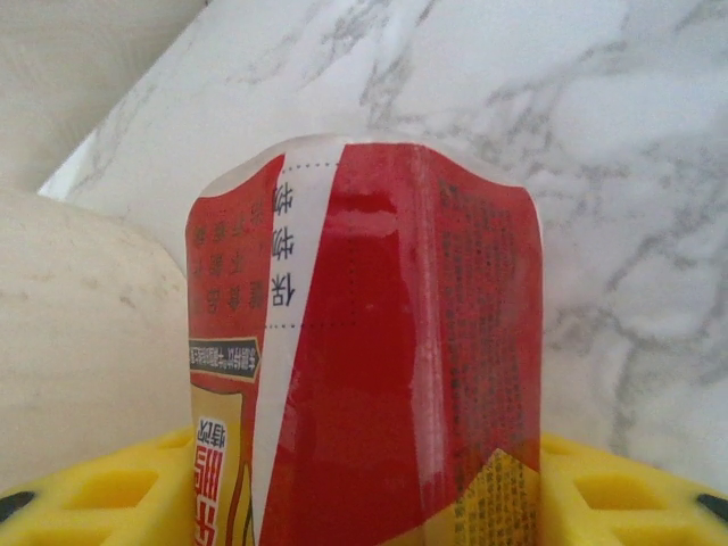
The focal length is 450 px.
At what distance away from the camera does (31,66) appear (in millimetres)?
206

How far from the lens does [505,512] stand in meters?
0.07

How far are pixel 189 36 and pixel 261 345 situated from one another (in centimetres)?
18.5

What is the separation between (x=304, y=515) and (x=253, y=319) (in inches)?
1.10

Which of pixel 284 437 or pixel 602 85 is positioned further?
pixel 602 85

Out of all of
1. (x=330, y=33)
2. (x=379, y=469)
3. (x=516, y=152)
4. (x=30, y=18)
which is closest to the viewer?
(x=379, y=469)

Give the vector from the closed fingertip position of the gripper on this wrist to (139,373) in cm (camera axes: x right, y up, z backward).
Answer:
(-6.4, 0.9, -3.3)

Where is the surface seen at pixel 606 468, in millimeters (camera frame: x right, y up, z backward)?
(39, -31, -71)

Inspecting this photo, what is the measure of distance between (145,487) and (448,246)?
6.1cm

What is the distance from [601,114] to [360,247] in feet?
0.24

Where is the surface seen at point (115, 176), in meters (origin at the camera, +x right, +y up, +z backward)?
(-0.119, 0.048, -0.213)

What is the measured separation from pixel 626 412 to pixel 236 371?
76mm

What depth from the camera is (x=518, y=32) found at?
0.11 m

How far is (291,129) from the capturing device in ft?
0.50

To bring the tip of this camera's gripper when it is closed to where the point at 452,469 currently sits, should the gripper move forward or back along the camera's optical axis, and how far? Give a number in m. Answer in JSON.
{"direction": "back", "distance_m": 0.032}

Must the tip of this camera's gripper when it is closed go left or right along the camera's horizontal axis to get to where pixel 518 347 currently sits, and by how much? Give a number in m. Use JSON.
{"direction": "right", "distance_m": 0.024}

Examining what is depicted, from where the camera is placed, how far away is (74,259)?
5.15 inches

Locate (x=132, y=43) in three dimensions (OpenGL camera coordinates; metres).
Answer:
(-0.108, 0.109, -0.207)

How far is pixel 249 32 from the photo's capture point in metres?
0.17

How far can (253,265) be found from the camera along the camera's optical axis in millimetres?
67

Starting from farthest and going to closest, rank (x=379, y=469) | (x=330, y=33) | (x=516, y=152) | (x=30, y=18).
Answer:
(x=30, y=18)
(x=330, y=33)
(x=516, y=152)
(x=379, y=469)

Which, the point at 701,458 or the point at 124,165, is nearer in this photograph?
the point at 701,458

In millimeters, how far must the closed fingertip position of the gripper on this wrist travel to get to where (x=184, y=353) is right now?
78

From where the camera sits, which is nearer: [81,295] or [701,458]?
[701,458]

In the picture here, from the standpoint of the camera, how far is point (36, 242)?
0.13 m

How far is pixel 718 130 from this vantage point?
0.09 metres

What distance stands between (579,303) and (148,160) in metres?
0.18
